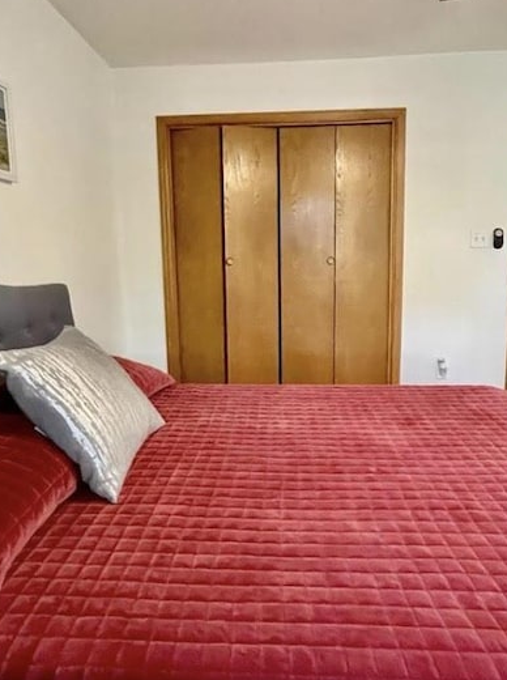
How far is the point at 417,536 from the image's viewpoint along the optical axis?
1.06 metres

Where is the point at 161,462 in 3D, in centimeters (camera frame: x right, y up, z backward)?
(-28, -37, -144)

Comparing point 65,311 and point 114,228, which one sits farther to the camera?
point 114,228

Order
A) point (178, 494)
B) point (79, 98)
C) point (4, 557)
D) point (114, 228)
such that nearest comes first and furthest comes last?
point (4, 557) < point (178, 494) < point (79, 98) < point (114, 228)

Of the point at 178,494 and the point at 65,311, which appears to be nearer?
the point at 178,494

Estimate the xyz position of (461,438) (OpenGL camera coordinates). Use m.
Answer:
(0.69, -0.32, -1.57)

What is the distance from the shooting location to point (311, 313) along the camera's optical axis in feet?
10.6

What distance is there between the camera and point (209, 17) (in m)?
2.29

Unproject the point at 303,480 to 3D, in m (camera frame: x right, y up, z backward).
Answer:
(0.14, -0.39, -1.33)

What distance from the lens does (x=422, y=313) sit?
3.15m

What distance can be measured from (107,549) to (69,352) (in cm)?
66

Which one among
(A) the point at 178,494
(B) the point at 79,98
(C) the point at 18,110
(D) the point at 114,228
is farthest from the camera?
(D) the point at 114,228

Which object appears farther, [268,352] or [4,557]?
[268,352]

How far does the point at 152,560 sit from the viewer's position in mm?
1002

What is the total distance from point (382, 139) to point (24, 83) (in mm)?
2122

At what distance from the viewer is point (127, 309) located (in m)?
3.30

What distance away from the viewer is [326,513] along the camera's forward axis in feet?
3.82

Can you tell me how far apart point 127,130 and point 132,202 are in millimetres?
474

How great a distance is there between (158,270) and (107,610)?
2.60 m

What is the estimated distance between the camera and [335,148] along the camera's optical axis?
3004 mm

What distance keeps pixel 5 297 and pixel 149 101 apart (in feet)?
6.36

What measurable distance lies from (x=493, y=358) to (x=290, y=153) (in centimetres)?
195

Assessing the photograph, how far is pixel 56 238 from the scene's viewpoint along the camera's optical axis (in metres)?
2.29
